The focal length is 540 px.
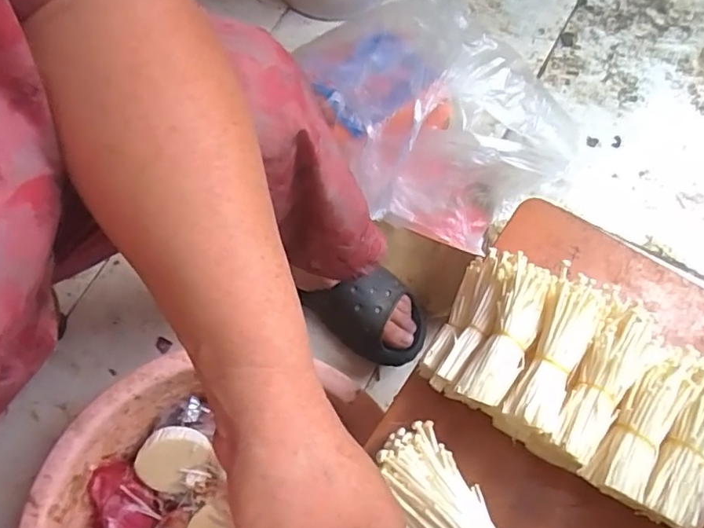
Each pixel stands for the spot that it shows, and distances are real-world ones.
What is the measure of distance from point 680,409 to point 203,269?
0.336 m

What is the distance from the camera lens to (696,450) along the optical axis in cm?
36.0

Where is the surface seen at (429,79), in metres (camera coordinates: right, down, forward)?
(0.097, -0.229, 0.691)

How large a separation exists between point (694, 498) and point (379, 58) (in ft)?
1.912

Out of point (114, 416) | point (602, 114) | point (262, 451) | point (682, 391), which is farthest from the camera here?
point (602, 114)

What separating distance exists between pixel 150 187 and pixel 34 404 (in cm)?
62.3

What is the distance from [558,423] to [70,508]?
48.4 centimetres

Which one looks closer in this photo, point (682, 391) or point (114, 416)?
point (682, 391)

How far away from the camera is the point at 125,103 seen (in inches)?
8.67

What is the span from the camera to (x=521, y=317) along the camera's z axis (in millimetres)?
405

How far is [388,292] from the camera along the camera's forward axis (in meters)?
0.697

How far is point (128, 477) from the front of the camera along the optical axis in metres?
0.594

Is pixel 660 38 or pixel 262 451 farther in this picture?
pixel 660 38

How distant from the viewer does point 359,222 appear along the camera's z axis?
0.469 meters

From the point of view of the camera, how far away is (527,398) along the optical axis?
0.374 meters

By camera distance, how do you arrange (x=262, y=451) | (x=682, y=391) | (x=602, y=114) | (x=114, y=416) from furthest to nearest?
(x=602, y=114) > (x=114, y=416) > (x=682, y=391) > (x=262, y=451)

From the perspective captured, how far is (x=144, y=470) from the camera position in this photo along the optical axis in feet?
1.917

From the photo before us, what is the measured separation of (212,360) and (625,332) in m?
0.302

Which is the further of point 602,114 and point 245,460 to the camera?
point 602,114

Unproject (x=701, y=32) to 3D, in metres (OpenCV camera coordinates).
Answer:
(0.569, -0.376, 0.915)

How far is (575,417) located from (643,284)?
6.95 inches

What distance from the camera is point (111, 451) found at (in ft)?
1.918

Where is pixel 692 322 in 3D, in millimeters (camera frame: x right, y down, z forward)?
(292, 50, 472)
